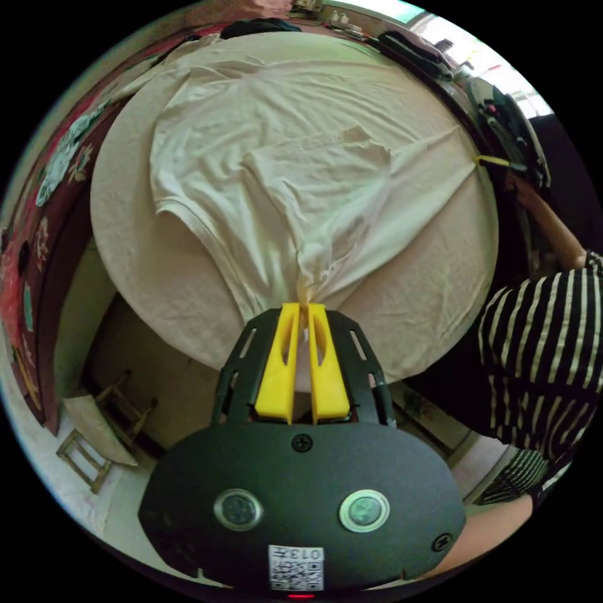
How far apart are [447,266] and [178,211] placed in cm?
44.4

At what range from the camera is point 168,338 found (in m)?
0.188

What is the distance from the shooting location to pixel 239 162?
6.89 inches

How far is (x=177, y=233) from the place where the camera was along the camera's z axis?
0.174m

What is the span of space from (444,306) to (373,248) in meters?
0.206

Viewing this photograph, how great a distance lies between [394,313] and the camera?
25.7 cm

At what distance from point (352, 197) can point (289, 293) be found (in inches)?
6.23

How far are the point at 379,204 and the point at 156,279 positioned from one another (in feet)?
1.056

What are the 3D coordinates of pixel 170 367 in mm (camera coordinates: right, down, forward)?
(-910, 410, 956)

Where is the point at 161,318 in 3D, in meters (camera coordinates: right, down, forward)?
(-0.183, 0.015, 0.182)

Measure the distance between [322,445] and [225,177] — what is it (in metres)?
0.265

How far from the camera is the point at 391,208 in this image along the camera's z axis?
0.759 feet

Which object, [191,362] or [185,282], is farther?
[191,362]

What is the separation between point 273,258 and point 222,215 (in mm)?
83

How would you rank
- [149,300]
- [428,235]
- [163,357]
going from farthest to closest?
[163,357] → [428,235] → [149,300]

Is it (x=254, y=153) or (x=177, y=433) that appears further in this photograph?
(x=177, y=433)

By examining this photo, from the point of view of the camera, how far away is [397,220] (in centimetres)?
23.6

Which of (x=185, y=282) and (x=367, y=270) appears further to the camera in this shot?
(x=367, y=270)

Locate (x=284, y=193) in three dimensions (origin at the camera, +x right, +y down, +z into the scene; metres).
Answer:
(-0.024, -0.140, 0.193)

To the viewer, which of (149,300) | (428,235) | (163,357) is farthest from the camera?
(163,357)

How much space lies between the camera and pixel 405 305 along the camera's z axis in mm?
260

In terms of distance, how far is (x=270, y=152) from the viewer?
0.182 meters

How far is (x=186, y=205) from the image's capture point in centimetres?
16.0
